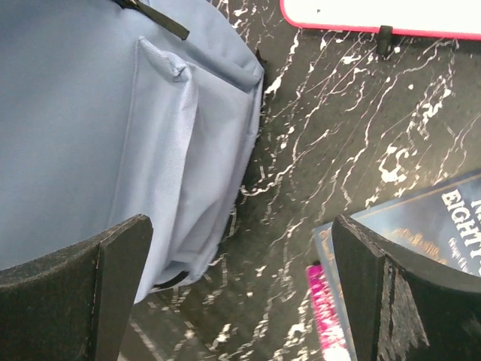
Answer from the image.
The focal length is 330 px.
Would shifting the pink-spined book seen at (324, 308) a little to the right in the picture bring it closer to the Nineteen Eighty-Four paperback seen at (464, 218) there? Yes
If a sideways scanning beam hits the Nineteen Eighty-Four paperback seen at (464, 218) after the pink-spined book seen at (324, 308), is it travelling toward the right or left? Right
